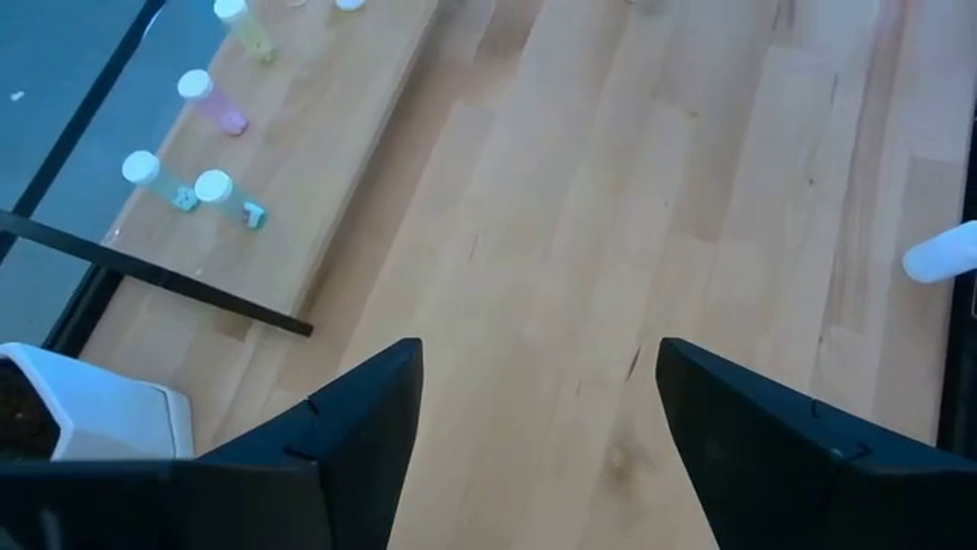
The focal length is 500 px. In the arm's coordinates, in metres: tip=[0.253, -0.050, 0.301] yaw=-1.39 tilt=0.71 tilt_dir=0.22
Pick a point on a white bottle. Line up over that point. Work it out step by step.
White bottle: at (941, 258)
Going straight down, the gripper lands at: (520, 436)
Gap right in the picture ≈ 0.329 m
Gap up in the picture ≈ 0.127 m
Picture right, in the arm's axes = (cos(yaw), sin(yaw)) = (cos(-1.39), sin(-1.39)) = (0.180, -0.984)
Picture up, in the arm's axes = (-sin(yaw), cos(yaw)) = (0.984, 0.180)
Move = gap right × picture right + gap up × picture up = 0.329 × (0.180, -0.984) + 0.127 × (0.984, 0.180) = (0.184, -0.301) m
Target = tip + move = (0.253, -0.050) + (0.184, -0.301) = (0.437, -0.351) m
Length of the move = √(0.184² + (-0.301)²) = 0.353 m
Lined up before moving (within 0.02 m)? 0.353 ≥ 0.02, so no
